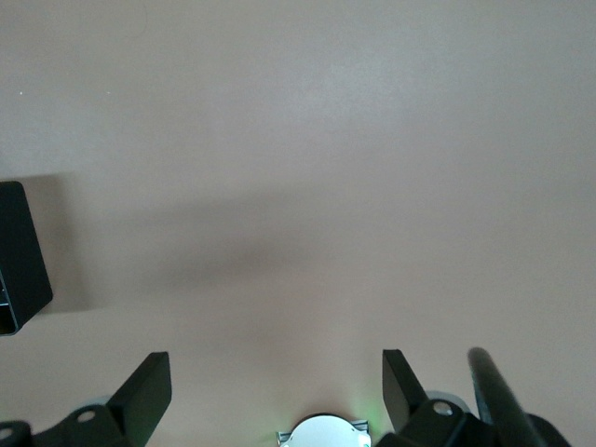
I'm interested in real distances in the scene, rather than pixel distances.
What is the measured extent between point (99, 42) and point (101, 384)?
623 mm

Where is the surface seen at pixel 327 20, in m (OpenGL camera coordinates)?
(0.042, 0.315, -0.552)

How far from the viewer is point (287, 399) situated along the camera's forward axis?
2.357 feet

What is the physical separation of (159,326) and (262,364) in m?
0.21

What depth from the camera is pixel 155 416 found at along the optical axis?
0.13 m

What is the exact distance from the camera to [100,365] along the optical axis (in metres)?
0.69

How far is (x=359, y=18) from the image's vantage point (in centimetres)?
55.2

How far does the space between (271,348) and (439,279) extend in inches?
13.39

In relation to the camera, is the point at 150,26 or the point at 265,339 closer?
the point at 150,26

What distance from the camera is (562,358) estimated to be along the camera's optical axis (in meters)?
0.70

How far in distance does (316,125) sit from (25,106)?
47.1cm

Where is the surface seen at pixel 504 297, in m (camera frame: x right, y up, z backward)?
(0.382, -0.136, -0.670)

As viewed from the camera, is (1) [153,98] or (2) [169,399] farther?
(1) [153,98]

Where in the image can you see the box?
(19, 261)

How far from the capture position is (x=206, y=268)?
649 mm

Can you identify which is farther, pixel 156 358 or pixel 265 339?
pixel 265 339

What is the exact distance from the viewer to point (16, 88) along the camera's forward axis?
0.57m

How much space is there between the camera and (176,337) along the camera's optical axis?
68.2 centimetres
